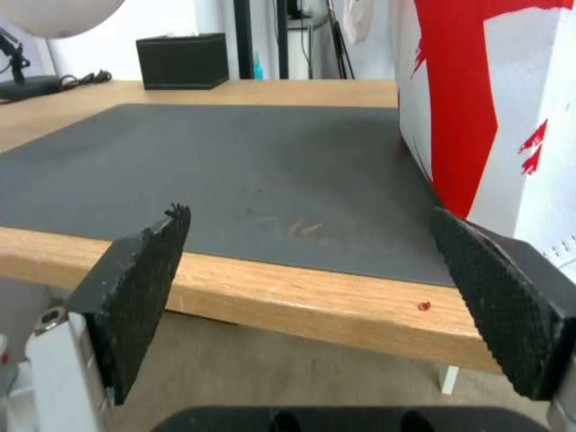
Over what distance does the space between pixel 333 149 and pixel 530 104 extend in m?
0.255

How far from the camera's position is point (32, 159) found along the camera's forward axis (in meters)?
0.433

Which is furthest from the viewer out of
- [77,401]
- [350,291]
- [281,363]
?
[281,363]

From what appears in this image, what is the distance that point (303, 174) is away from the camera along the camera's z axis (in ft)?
1.160

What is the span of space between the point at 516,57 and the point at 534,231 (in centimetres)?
8.0

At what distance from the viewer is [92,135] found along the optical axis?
50.3cm

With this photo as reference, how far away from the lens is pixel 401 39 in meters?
0.266

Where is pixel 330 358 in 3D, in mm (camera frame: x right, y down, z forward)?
(159, 414, 1089)

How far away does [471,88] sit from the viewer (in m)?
0.192

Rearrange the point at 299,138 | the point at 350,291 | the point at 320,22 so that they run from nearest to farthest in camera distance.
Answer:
the point at 350,291
the point at 299,138
the point at 320,22

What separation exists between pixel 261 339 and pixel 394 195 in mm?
971

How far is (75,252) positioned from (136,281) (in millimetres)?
230

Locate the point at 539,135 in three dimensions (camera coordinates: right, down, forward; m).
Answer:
(0.143, -0.032, 0.164)

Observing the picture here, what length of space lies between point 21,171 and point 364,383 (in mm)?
1011

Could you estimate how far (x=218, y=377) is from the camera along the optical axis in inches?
41.51

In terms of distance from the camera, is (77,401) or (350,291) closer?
(77,401)

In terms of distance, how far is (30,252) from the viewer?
0.266m

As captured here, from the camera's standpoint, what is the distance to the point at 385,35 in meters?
2.584

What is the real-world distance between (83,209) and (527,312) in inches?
14.67

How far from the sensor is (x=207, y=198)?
0.322 metres

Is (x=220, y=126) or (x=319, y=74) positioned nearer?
(x=220, y=126)

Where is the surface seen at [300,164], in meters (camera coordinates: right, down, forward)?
(0.016, -0.045, 0.375)

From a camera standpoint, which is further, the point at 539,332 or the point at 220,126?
the point at 220,126
